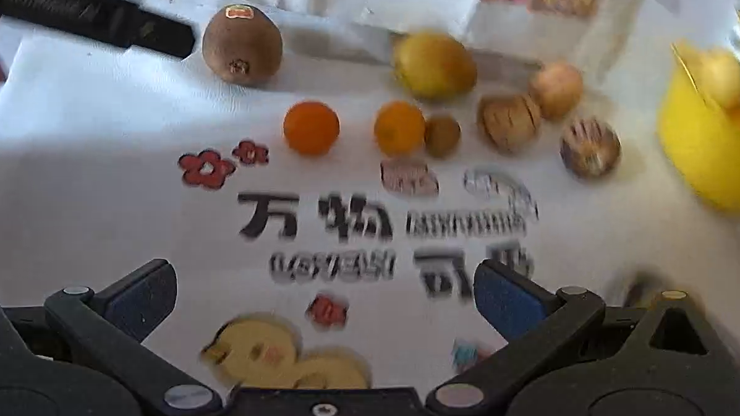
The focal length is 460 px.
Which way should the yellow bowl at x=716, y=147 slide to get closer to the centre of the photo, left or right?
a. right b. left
b
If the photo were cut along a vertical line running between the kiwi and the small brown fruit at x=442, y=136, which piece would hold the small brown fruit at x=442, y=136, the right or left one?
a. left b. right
b
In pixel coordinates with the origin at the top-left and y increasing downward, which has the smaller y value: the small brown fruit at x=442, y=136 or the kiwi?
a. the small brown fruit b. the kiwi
b
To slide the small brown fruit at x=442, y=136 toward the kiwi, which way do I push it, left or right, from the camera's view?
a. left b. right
a
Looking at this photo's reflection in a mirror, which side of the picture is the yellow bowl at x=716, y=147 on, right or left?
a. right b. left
b
